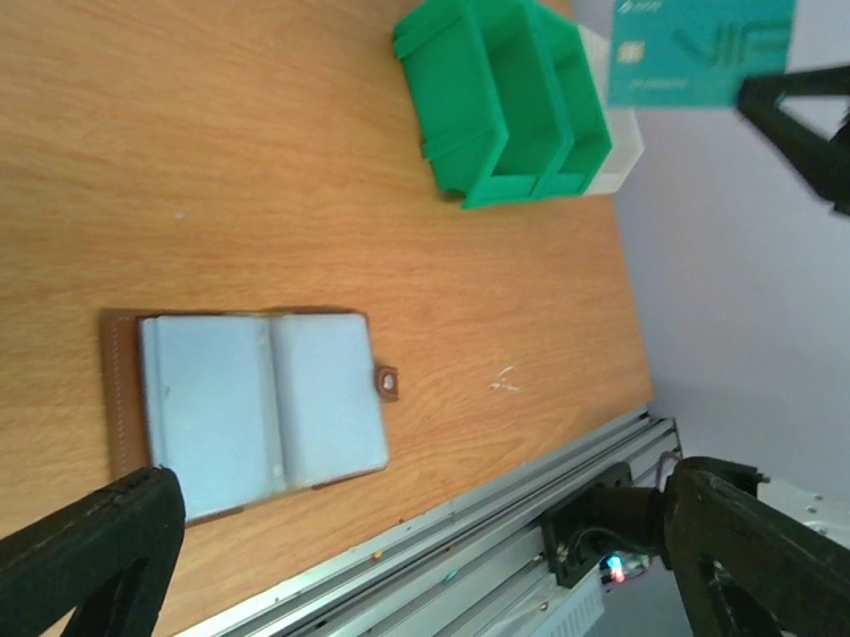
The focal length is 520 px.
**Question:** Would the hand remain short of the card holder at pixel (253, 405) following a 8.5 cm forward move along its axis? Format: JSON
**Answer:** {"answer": true}

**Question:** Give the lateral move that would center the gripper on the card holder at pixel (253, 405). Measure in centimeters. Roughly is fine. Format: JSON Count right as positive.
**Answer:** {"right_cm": -9}

